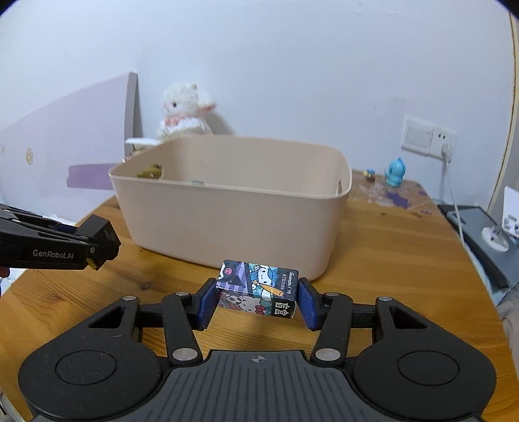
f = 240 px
approx. length of the small cartoon-printed box seen at column 258, row 289 (m): 0.044
3D dist the black box seen at column 99, row 234 to the wooden table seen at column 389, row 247 (m): 0.384
farther from viewpoint the wooden table vs the beige plastic bin: wooden table
the white plush toy or the black box seen at column 99, row 234 in front: black box
estimated 3D distance, the white plush toy seen at column 185, row 110 to the beige plastic bin seen at column 227, row 224 (m): 0.447
